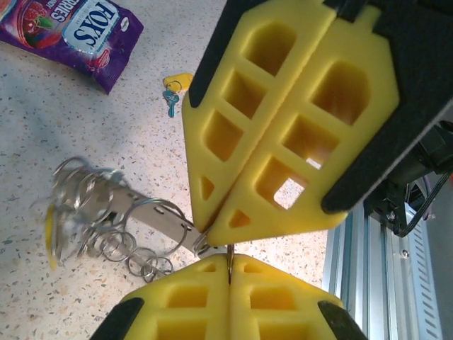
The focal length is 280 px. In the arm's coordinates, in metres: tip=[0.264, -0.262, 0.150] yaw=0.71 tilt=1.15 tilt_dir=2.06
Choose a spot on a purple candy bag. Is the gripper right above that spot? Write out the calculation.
Purple candy bag: pixel (71, 32)
Going straight down, the gripper lands at: (230, 270)
Gap right in the picture ≈ -0.122 m
Gap up in the picture ≈ 0.230 m
Picture right, in the arm's axes = (cos(yaw), sin(yaw)) = (cos(0.71), sin(0.71)) = (0.758, 0.652)
Picture up, in the arm's axes = (-sin(yaw), cos(yaw)) = (-0.652, 0.758)
Move = gap right × picture right + gap up × picture up = -0.122 × (0.758, 0.652) + 0.230 × (-0.652, 0.758) = (-0.242, 0.095) m
Target = tip + move = (0.264, -0.262) + (-0.242, 0.095) = (0.022, -0.167) m
Length of the move = √((-0.242)² + 0.095²) = 0.260 m
Lined up (within 0.02 m)? 0.260 ≥ 0.02, so no
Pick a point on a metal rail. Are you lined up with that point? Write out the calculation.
Metal rail: pixel (396, 282)
Going straight down, the gripper lands at: (230, 270)
Gap right in the picture ≈ 0.291 m
Gap up in the picture ≈ 0.060 m, ignoring height (the point only appears below the landing spot because of the viewpoint)
Picture right, in the arm's axes = (cos(yaw), sin(yaw)) = (cos(0.71), sin(0.71)) = (0.758, 0.652)
Picture up, in the arm's axes = (-sin(yaw), cos(yaw)) = (-0.652, 0.758)
Move = gap right × picture right + gap up × picture up = 0.291 × (0.758, 0.652) + 0.060 × (-0.652, 0.758) = (0.181, 0.235) m
Target = tip + move = (0.264, -0.262) + (0.181, 0.235) = (0.445, -0.027) m
Length of the move = √(0.181² + 0.235²) = 0.297 m
Lined up (within 0.02 m)? 0.297 ≥ 0.02, so no
